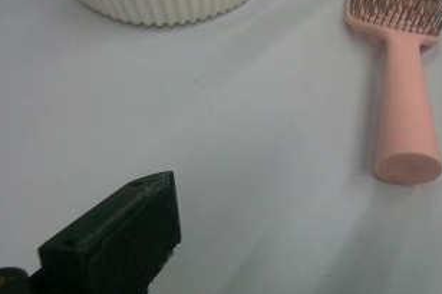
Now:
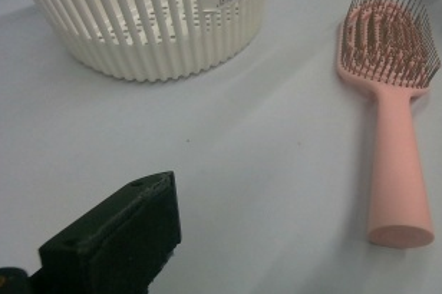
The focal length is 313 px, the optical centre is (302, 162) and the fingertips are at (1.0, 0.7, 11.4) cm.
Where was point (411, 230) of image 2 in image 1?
[420, 160]
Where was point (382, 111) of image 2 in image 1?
[391, 56]
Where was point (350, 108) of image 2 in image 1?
[359, 57]
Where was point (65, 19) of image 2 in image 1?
out of view
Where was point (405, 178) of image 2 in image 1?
[415, 112]
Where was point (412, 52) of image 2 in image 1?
out of view
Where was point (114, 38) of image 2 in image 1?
out of view
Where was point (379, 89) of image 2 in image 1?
[389, 35]
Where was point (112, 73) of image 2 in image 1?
[119, 17]
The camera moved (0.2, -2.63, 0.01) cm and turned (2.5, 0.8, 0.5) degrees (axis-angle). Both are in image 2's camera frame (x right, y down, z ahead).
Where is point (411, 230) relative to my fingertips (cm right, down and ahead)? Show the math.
In image 1: (420, 160)
Lens distortion: small
Corrected for the turn = (420, 160) rotated by (-2.5, -0.8, -0.5) degrees = (415, 173)
Shift in y = 173 - 230 = -57 px
Pixels from centre = 173 - 162 = 11 px
Depth = (focal length * move down - pixels from centre * move ahead) / shift = (313 * (-2.63) - 11 * 0.01) / (-57) = (-823.19 - 0.11) / (-57) = -823.3 / (-57) = 14.4 cm
Right of the camera = (x - centre x) * depth / focal length = (411 - 302) * 14.4 / 313 = 5.0 cm
Down from the camera = (y - centre y) * depth / focal length = (230 - 162) * 14.4 / 313 = 3.1 cm
From the fingertips = (right, down, depth) - fingertips = (5.0, 3.1, 14.4) - (1.0, 0.7, 11.4) = (4.0, 2.4, 3.0) cm
Between the fingers? no
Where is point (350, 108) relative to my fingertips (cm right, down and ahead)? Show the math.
In image 1: (359, 57)
Lens distortion: small
Corrected for the turn = (359, 57) rotated by (-2.5, -0.8, -0.5) degrees = (353, 72)
Shift in y = 72 - 108 = -36 px
Pixels from centre = 72 - 162 = -90 px
Depth = (focal length * move down - pixels from centre * move ahead) / shift = (313 * (-2.63) - (-90) * 0.01) / (-36) = (-823.19 - (-0.9)) / (-36) = -822.29 / (-36) = 22.8 cm
Right of the camera = (x - centre x) * depth / focal length = (350 - 302) * 22.8 / 313 = 3.5 cm
Down from the camera = (y - centre y) * depth / focal length = (108 - 162) * 22.8 / 313 = -3.9 cm
From the fingertips = (right, down, depth) - fingertips = (3.5, -3.9, 22.8) - (1.0, 0.7, 11.4) = (2.5, -4.6, 11.4) cm
Between the fingers? no
